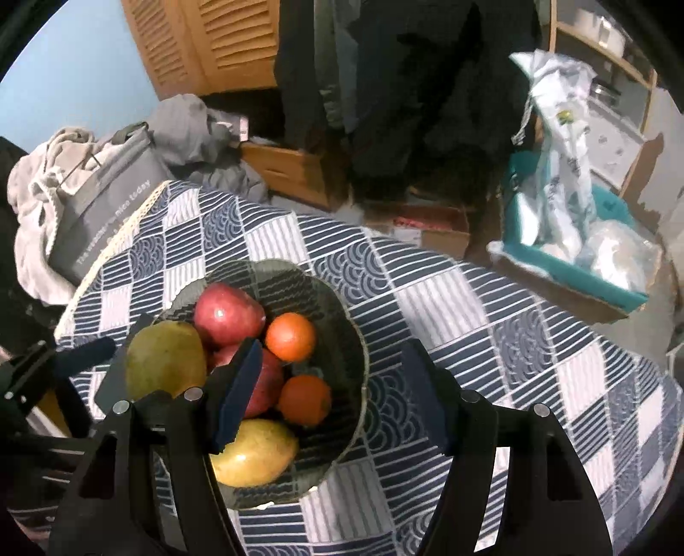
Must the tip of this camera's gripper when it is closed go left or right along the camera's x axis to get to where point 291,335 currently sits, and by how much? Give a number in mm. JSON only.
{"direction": "left", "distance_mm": 36}

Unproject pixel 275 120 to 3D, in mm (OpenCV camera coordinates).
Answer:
(-185, -523, 761)

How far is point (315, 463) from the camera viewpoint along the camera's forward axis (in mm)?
190

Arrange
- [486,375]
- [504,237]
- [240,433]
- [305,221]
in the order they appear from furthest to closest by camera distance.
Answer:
[504,237] → [305,221] → [486,375] → [240,433]

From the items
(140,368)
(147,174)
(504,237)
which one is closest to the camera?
(140,368)

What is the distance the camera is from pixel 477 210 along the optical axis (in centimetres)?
54.8

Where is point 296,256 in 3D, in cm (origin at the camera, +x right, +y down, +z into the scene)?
(-4.0, -2.3, 30.6)

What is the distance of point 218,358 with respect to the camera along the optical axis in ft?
0.677

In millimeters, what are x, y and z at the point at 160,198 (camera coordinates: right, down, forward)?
(-323, -149, 410)

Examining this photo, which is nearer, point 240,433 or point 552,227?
point 240,433

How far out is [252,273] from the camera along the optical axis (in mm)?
299

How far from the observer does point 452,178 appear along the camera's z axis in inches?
19.91

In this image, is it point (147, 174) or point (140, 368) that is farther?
point (147, 174)

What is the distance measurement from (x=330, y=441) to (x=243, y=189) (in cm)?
78.3

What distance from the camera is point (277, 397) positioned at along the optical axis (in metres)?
0.203

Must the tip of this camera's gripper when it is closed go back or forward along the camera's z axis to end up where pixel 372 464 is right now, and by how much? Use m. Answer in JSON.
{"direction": "forward", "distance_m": 0.045}

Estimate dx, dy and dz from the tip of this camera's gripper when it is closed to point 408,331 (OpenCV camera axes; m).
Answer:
(0.072, 0.015, 0.108)

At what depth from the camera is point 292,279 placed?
284 mm

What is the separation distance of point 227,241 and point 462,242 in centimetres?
49.1

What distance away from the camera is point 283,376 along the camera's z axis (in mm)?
219

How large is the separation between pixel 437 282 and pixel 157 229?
0.424m

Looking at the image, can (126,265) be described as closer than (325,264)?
No

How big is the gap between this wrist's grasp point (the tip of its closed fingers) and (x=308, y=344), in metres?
0.109

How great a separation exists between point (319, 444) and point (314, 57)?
1.785 feet

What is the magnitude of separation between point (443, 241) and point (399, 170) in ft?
0.703

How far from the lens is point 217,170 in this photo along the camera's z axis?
2.355 ft
